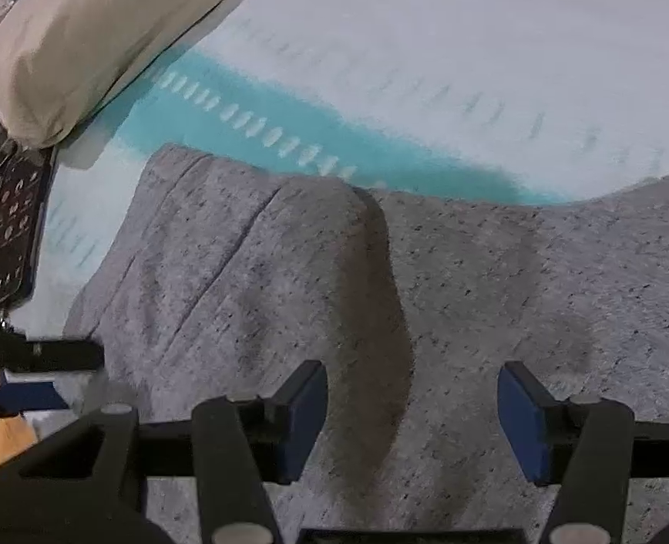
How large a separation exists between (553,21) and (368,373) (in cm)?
24.3

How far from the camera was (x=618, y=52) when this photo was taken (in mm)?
282

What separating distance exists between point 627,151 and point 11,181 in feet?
1.72

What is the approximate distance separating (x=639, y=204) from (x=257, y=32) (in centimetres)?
33.7

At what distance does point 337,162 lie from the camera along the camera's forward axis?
0.33 metres

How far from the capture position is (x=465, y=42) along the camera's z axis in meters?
0.33

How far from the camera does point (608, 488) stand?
0.07m

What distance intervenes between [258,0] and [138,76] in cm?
13.2

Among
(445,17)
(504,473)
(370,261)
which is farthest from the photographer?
(445,17)

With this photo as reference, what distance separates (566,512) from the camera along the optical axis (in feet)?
0.20

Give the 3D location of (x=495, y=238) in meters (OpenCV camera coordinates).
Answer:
(0.076, -0.016, 0.260)

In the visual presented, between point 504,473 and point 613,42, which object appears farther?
point 613,42

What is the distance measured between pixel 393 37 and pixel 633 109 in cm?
17.4

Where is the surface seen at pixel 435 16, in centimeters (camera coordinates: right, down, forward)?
(6.5, -17.5, 35.7)

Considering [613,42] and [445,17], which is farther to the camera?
[445,17]

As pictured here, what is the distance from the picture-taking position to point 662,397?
0.20 metres

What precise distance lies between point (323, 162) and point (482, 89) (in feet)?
0.34

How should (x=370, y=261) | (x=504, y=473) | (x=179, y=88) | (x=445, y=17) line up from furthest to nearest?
1. (x=179, y=88)
2. (x=445, y=17)
3. (x=370, y=261)
4. (x=504, y=473)

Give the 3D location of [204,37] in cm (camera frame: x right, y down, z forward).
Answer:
(-12.1, -20.7, 47.2)

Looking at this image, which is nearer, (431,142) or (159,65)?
(431,142)

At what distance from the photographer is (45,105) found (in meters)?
0.43

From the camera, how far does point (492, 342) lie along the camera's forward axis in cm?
24.2

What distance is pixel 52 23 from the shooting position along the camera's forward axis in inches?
15.89
